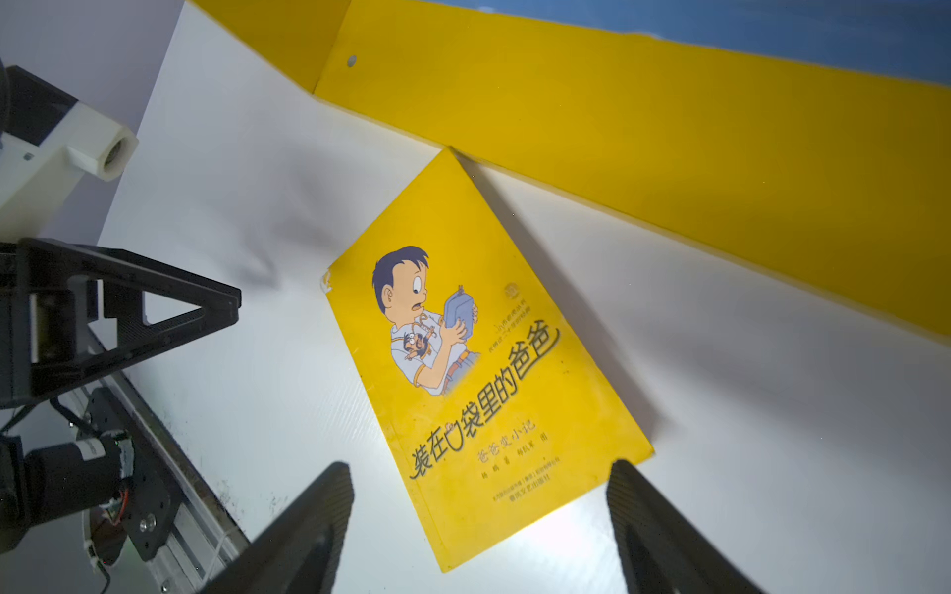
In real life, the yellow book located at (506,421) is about 212 millimeters long.
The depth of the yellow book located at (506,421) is 196 millimeters.
